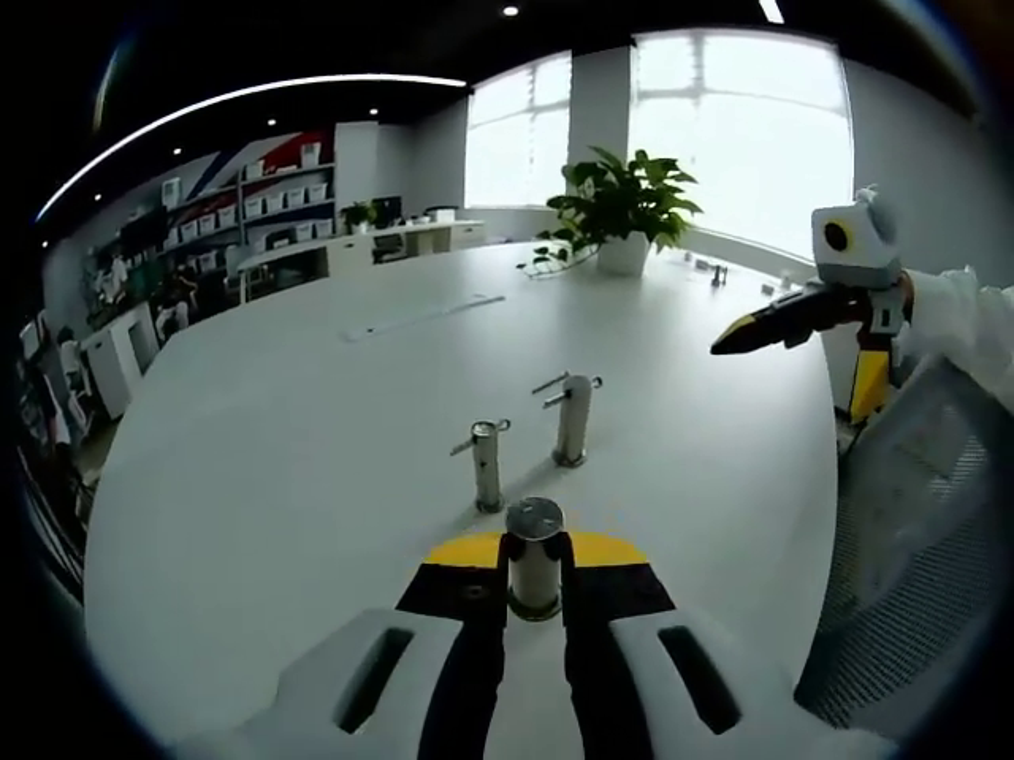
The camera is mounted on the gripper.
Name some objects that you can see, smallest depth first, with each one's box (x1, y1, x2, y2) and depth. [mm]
1. green potted plant: [532, 146, 702, 277], 735 mm
2. green potted plant: [341, 201, 375, 234], 2677 mm
3. white cabinet: [450, 222, 486, 250], 3134 mm
4. white storage bin: [266, 192, 285, 214], 3203 mm
5. white storage bin: [301, 142, 322, 168], 3245 mm
6. white storage bin: [285, 187, 306, 209], 3418 mm

